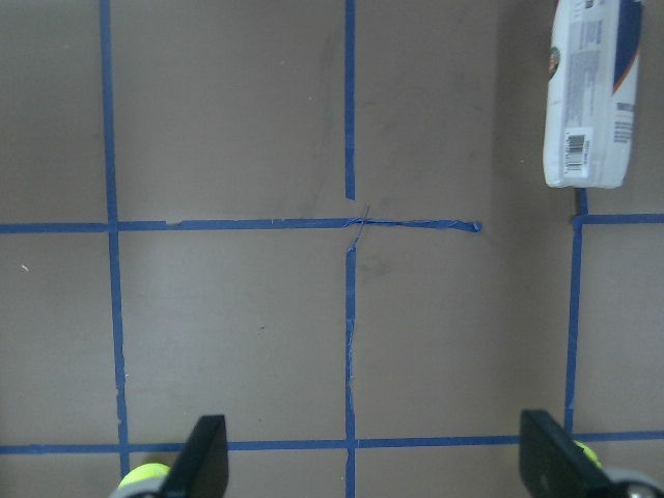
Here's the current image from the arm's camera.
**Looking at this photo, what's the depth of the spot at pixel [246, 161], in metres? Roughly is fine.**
0.49 m

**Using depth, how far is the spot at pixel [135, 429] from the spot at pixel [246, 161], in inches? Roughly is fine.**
12 in

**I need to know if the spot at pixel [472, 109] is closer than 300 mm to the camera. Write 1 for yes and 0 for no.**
0

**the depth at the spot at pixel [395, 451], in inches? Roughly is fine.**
21 in

